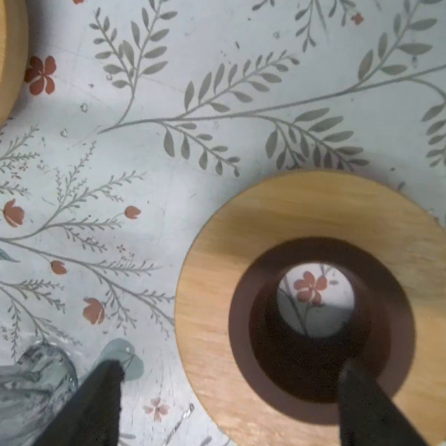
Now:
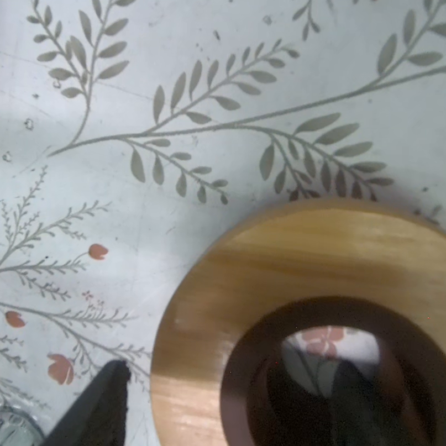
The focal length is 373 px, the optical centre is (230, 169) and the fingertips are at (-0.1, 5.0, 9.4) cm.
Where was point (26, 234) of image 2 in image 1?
[74, 196]
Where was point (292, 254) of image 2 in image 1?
[288, 205]
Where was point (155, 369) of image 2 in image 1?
[179, 295]
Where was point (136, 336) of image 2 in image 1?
[159, 283]
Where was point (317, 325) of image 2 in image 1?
[306, 261]
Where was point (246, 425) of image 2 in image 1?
[248, 341]
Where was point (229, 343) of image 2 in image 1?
[238, 272]
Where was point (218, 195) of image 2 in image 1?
[231, 169]
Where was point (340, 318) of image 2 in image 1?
[322, 254]
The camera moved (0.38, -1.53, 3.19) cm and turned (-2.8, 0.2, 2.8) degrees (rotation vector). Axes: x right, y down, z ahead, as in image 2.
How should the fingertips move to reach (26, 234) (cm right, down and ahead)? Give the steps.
In image 1: (74, 196)
Lens distortion: small
With the camera's turn undone = (74, 196) rotated by (2.8, -0.2, -2.8) degrees = (74, 185)
Disparity in y = 185 - 234 = -49 px
Pixels from centre = 185 - 169 = 16 px
Depth = (focal length * move down - pixels from centre * move ahead) / disparity = (373 * (-1.53) - 16 * 3.19) / (-49) = (-570.69 - 51.04) / (-49) = -621.73 / (-49) = 12.7 cm
Right of the camera = (x - centre x) * depth / focal length = (26 - 230) * 12.7 / 373 = -6.9 cm
Down from the camera = (y - centre y) * depth / focal length = (234 - 169) * 12.7 / 373 = 2.2 cm
From the fingertips = (right, down, depth) - fingertips = (-6.9, 2.2, 12.7) - (-0.1, 5.0, 9.4) = (-6.8, -2.8, 3.3) cm
Would closing now pinch that exact spot? no
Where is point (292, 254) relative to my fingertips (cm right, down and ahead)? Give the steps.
In image 1: (288, 205)
Lens distortion: small
With the camera's turn undone = (288, 205) rotated by (2.8, -0.2, -2.8) degrees = (288, 184)
Disparity in y = 184 - 254 = -70 px
Pixels from centre = 184 - 169 = 15 px
Depth = (focal length * move down - pixels from centre * move ahead) / disparity = (373 * (-1.53) - 15 * 3.19) / (-70) = (-570.69 - 47.85) / (-70) = -618.54 / (-70) = 8.8 cm
Right of the camera = (x - centre x) * depth / focal length = (292 - 230) * 8.8 / 373 = 1.5 cm
Down from the camera = (y - centre y) * depth / focal length = (254 - 169) * 8.8 / 373 = 2.0 cm
From the fingertips = (right, down, depth) - fingertips = (1.5, 2.0, 8.8) - (-0.1, 5.0, 9.4) = (1.6, -3.0, -0.6) cm
Would closing now pinch that exact spot? no
